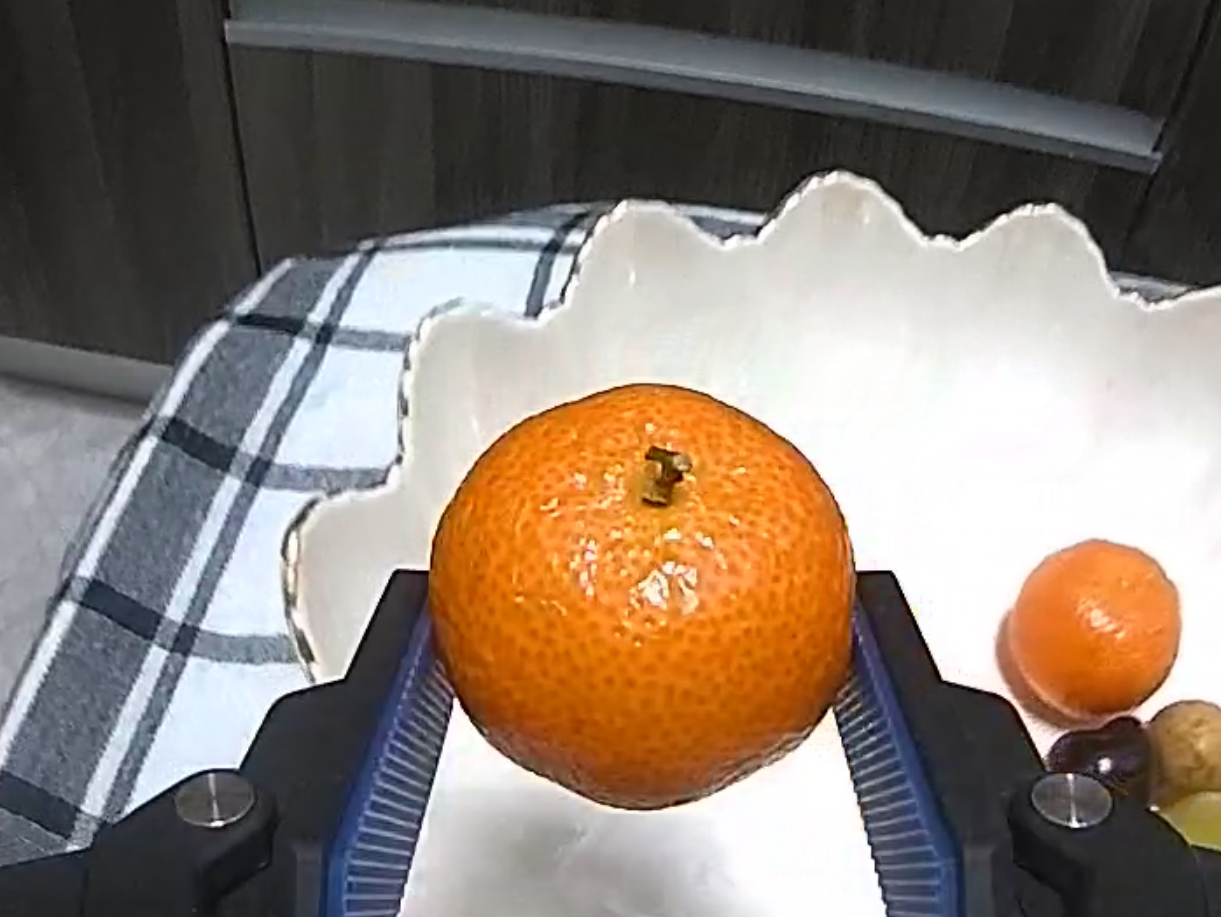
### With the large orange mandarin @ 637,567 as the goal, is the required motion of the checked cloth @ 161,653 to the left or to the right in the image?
right

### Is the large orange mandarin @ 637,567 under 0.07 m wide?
yes

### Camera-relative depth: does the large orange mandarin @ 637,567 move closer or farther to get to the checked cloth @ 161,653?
farther

